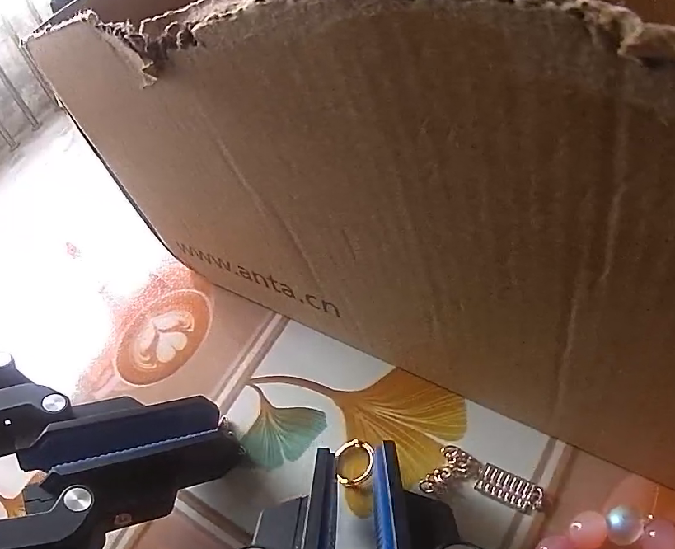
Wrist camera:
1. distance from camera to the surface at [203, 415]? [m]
0.153 m.
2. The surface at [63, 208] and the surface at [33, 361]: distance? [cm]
12.8 cm.
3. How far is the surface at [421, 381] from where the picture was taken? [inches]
6.0 in.
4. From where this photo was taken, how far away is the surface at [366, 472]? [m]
0.130 m.
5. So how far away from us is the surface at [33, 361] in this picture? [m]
0.214 m.
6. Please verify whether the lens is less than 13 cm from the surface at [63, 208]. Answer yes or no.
No.
